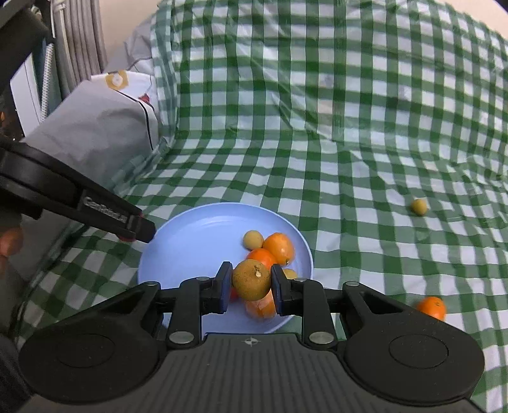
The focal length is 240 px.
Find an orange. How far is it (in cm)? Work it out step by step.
Location: (281, 247)
Edge pixels: (269, 236), (291, 259)
Span in pixels = √((291 - 269)² + (259 - 236)²) = 32 px
True span ≈ 3.7 cm
Distance from the camera = focal length · true span / span in pixels = 240 · 3.7 / 32 = 27.8 cm
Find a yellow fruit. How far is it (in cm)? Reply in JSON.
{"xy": [251, 275], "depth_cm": 12.6}
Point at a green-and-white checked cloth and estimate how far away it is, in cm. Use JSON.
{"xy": [325, 113], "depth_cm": 46.3}
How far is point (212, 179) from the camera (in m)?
0.409
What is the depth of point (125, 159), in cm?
40.6
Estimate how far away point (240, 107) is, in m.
0.494
